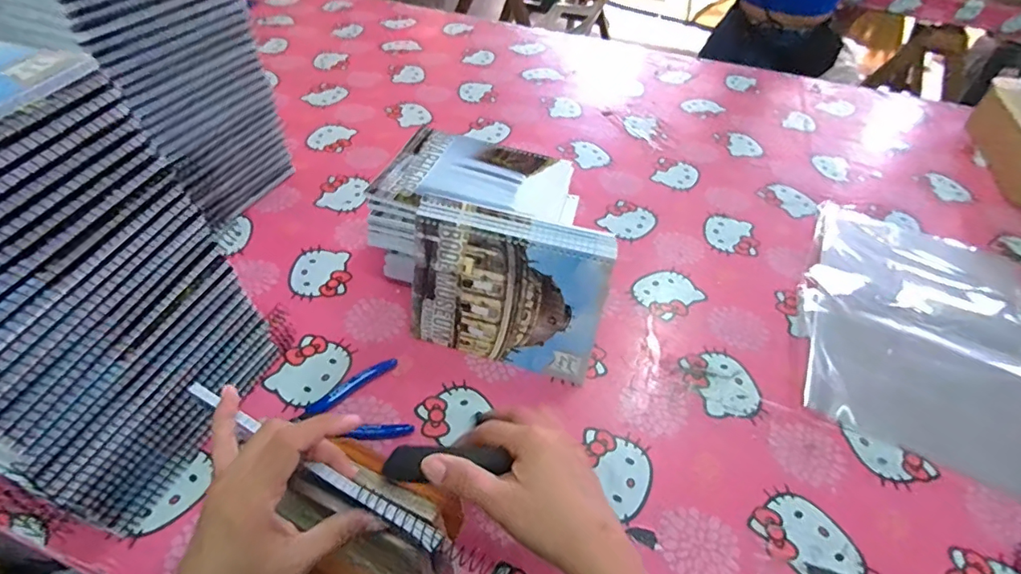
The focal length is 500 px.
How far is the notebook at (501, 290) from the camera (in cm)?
51.5
